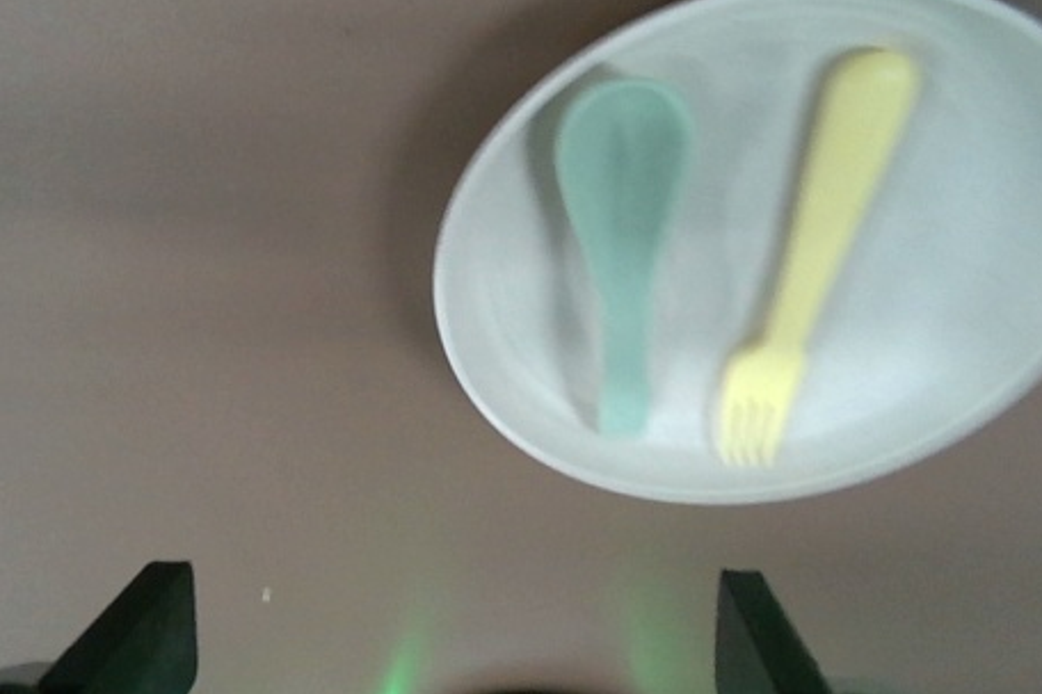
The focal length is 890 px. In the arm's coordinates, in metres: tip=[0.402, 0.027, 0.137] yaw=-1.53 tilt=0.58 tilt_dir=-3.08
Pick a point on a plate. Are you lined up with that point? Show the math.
Plate: at (986, 163)
Spot straight below the gripper: (468, 231)
Offset right in the picture ~ 0.155 m
Offset up in the picture ~ 0.013 m
Picture right, in the arm's axes = (cos(yaw), sin(yaw)) = (cos(-1.53), sin(-1.53)) = (0.041, -0.999)
Picture up, in the arm's axes = (-sin(yaw), cos(yaw)) = (0.999, 0.041)
Move = offset right * picture right + offset up * picture up = 0.155 * (0.041, -0.999) + 0.013 * (0.999, 0.041) = (0.019, -0.154) m
Target = tip + move = (0.402, 0.027) + (0.019, -0.154) = (0.421, -0.127) m
Distance to move = sqrt(0.019**2 + (-0.154)**2) = 0.155 m
Lined up (within 0.02 m)? 0.155 >= 0.02, so no
